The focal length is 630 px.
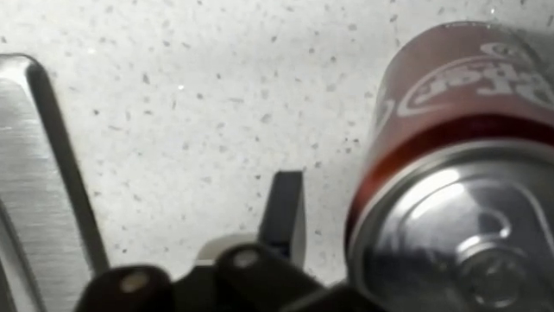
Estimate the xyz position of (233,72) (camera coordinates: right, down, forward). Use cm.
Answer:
(-1.5, -2.9, 22.2)

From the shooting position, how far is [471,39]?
170mm

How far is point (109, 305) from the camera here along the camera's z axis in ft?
0.35

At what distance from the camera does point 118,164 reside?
246mm

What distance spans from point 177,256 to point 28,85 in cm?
8.3

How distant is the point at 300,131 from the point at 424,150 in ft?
0.36

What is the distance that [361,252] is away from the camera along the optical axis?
0.12 m

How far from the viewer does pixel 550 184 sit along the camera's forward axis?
109 mm

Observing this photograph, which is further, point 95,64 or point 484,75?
point 95,64

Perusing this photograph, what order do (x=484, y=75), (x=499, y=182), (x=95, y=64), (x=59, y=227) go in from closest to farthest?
(x=499, y=182) < (x=484, y=75) < (x=95, y=64) < (x=59, y=227)

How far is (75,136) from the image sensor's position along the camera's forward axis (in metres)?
0.25

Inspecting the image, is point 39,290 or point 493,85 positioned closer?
point 493,85

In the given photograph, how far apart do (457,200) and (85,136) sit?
16.7cm

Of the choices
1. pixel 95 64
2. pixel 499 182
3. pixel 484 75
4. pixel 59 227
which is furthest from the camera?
pixel 59 227

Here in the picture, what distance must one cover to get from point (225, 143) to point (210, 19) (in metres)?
0.04

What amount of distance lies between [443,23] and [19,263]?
0.626 ft

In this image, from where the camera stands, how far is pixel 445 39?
0.577ft

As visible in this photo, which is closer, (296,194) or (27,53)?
(296,194)

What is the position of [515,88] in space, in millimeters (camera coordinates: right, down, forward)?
(50, -14, 128)

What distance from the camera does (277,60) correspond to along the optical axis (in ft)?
0.71

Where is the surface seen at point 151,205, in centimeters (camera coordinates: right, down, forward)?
(-4.7, 1.9, 25.0)

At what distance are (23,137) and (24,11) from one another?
0.05m

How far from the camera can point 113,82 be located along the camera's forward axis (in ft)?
0.77
